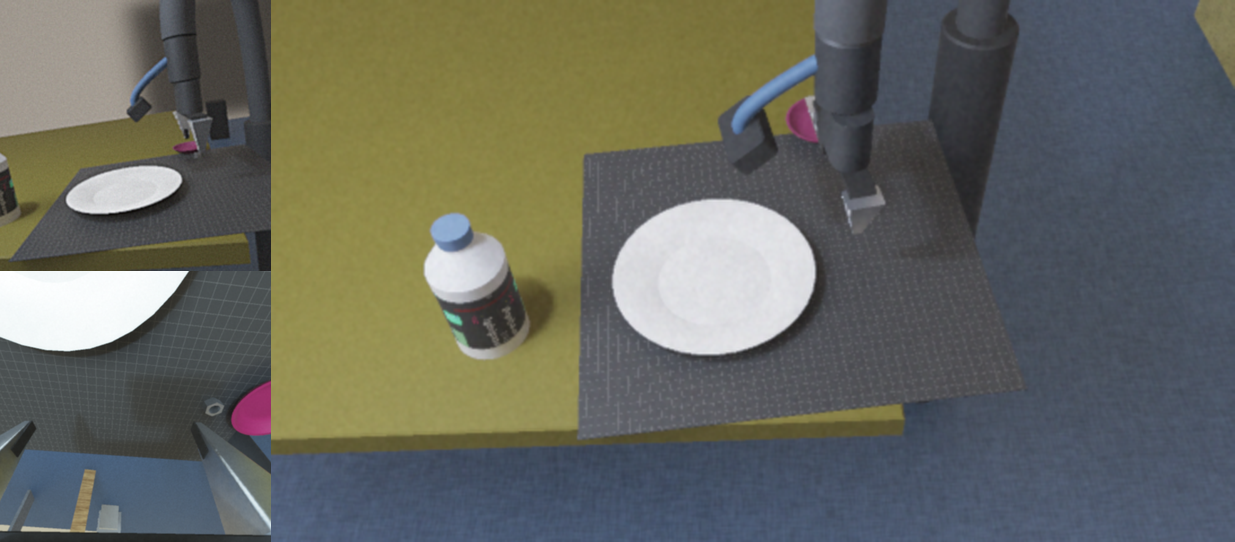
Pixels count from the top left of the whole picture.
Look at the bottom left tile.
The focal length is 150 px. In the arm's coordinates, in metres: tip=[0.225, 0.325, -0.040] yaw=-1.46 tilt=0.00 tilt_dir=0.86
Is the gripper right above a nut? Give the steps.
Nut: pixel (213, 409)
Going straight down, the gripper lands at: (117, 381)
Offset right in the picture ~ 0.099 m
Offset up in the picture ~ -0.031 m
Picture right, in the arm's axes = (cos(yaw), sin(yaw)) = (cos(-1.46), sin(-1.46)) = (0.111, -0.994)
Picture up, in the arm's axes = (-sin(yaw), cos(yaw)) = (0.994, 0.111)
Move = offset right * picture right + offset up * picture up = 0.099 * (0.111, -0.994) + (-0.031) * (0.994, 0.111) = (-0.020, -0.102) m
New position = tip + move = (0.225, 0.325) + (-0.020, -0.102) = (0.205, 0.223) m
Distance to move = sqrt((-0.020)**2 + (-0.102)**2) = 0.104 m
Lined up (within 0.02 m)? 0.104 >= 0.02, so no
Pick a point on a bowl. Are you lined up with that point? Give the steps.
Bowl: pixel (268, 407)
Going straight down, the gripper lands at: (117, 381)
Offset right in the picture ~ 0.153 m
Offset up in the picture ~ -0.027 m
Picture right, in the arm's axes = (cos(yaw), sin(yaw)) = (cos(-1.46), sin(-1.46)) = (0.111, -0.994)
Picture up, in the arm's axes = (-sin(yaw), cos(yaw)) = (0.994, 0.111)
Move = offset right * picture right + offset up * picture up = 0.153 * (0.111, -0.994) + (-0.027) * (0.994, 0.111) = (-0.010, -0.155) m
New position = tip + move = (0.225, 0.325) + (-0.010, -0.155) = (0.215, 0.170) m
Distance to move = sqrt((-0.010)**2 + (-0.155)**2) = 0.155 m
Lined up (within 0.02 m)? 0.155 >= 0.02, so no
